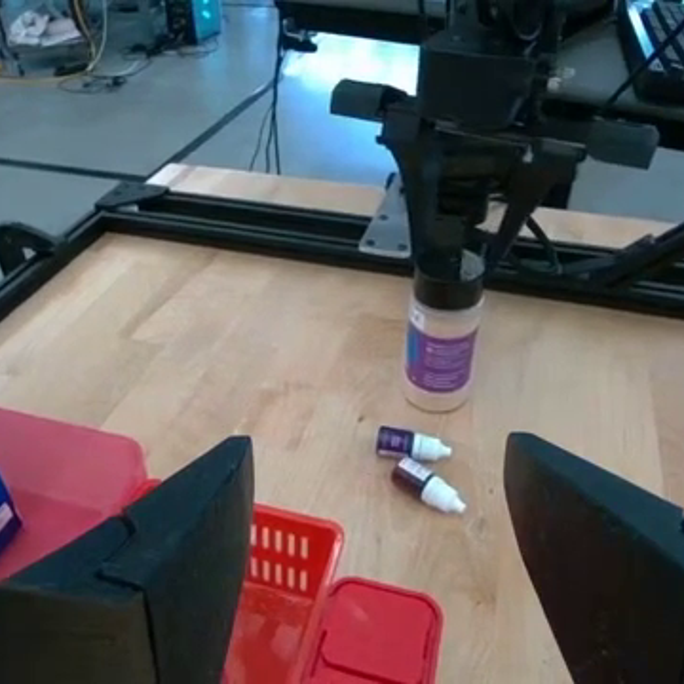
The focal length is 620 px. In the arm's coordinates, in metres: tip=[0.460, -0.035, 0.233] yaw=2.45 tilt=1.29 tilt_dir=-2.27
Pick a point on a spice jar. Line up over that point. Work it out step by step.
Spice jar: pixel (439, 352)
Where the gripper would land: below the picture
Error right in the picture ≈ 0.072 m
Error up in the picture ≈ 0.253 m
Picture right, in the arm's axes = (cos(yaw), sin(yaw)) = (cos(2.45), sin(2.45)) = (-0.770, 0.638)
Picture up, in the arm's axes = (-sin(yaw), cos(yaw)) = (-0.638, -0.770)
Move = error right × picture right + error up × picture up = 0.072 × (-0.770, 0.638) + 0.253 × (-0.638, -0.770) = (-0.217, -0.149) m
Goal = tip + move = (0.460, -0.035) + (-0.217, -0.149) = (0.243, -0.184) m
Length of the move = √((-0.217)² + (-0.149)²) = 0.263 m
Already lined up (within 0.02 m)? 0.263 ≥ 0.02, so no
